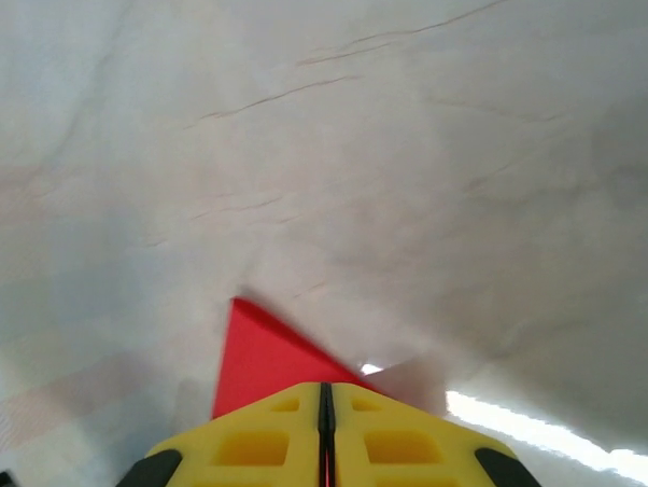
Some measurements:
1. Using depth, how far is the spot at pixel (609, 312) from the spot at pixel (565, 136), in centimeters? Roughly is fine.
4
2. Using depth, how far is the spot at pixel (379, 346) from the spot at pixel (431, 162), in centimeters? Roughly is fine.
5
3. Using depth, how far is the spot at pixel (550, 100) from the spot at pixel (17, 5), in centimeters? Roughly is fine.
26
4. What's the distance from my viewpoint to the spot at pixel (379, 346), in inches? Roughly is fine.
5
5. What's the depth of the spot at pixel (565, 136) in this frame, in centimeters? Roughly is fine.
8
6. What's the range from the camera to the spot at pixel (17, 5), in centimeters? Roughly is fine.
21
